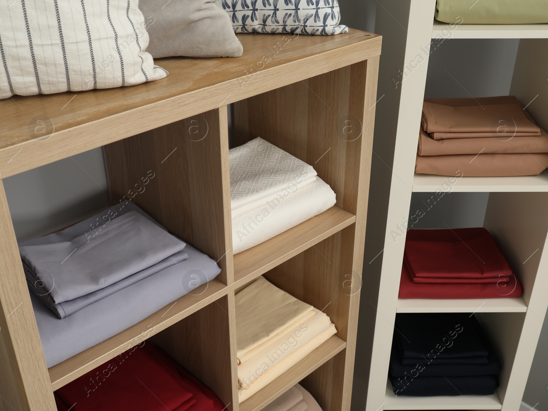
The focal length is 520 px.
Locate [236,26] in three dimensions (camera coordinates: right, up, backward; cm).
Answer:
(-8, 37, -107)

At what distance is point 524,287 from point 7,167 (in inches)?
53.4

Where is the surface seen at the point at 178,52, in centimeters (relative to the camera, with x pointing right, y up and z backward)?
(-17, 27, -90)

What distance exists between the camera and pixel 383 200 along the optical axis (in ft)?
4.50

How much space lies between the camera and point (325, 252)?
134 cm

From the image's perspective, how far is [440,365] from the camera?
5.28ft

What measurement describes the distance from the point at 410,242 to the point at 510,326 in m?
0.38

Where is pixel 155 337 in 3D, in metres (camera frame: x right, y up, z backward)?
(-0.29, -0.32, -1.26)

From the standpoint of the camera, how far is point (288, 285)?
1480mm

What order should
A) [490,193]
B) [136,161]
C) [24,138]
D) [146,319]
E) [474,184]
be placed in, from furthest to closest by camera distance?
[490,193] > [474,184] > [136,161] > [146,319] > [24,138]

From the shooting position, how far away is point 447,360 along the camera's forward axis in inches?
63.0

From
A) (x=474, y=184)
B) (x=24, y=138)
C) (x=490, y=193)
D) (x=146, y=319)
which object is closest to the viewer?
(x=24, y=138)

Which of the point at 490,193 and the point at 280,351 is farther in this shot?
the point at 490,193

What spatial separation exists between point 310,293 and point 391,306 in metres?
0.23

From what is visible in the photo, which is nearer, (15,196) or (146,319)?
(146,319)

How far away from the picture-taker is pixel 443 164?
1.28m

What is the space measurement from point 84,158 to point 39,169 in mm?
103

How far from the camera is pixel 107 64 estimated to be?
742mm

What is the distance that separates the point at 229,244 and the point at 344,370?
25.7 inches

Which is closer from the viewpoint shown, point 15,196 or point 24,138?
point 24,138

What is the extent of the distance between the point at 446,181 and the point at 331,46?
494 millimetres

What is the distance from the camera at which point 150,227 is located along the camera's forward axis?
1.00 meters

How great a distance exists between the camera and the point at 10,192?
41.8 inches
